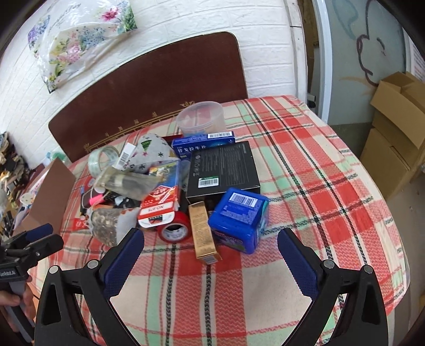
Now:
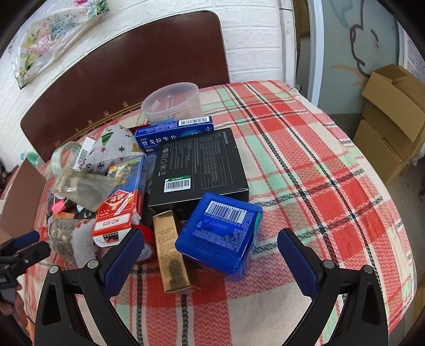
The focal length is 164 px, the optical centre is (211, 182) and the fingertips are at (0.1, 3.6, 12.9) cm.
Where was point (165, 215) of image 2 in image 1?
[197, 205]
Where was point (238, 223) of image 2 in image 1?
[251, 207]
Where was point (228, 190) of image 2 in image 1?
[245, 187]
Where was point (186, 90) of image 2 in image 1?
[212, 109]
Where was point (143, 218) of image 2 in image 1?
[181, 206]
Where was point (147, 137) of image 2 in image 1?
[182, 146]
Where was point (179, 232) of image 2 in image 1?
[209, 214]
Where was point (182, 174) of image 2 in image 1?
[212, 175]
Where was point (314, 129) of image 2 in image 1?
[317, 140]
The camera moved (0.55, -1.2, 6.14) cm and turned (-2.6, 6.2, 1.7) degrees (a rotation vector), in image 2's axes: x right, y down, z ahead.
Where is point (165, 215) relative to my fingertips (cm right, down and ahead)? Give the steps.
In image 1: (197, 205)
Lens distortion: too large to triangulate
Estimated depth: about 15.9 cm
Right of the camera: about -4.7 cm
Down from the camera: about 3.4 cm
From the fingertips = (right, down, depth) - fingertips = (-4.7, 3.4, 15.9) - (0.1, 3.6, 12.9) = (-4.8, -0.2, 3.0) cm
Between the fingers? no
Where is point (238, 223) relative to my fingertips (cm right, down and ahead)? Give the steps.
In image 1: (251, 207)
Lens distortion: small
Without the rotation = (251, 207) rotated by (2.6, -6.2, -1.7) degrees = (233, 198)
Parallax in y = 198 - 223 = -25 px
Pixels from centre = 198 - 182 = 16 px
Depth = (focal length * move down - pixels from centre * move ahead) / parallax = (164 * (-1.2) - 16 * 6.14) / (-25) = (-196.8 - 98.24) / (-25) = -295.04 / (-25) = 11.8 cm
Right of the camera: about 2.0 cm
Down from the camera: about 3.1 cm
From the fingertips = (right, down, depth) - fingertips = (2.0, 3.1, 11.8) - (0.1, 3.6, 12.9) = (1.9, -0.5, -1.1) cm
Between the fingers? yes
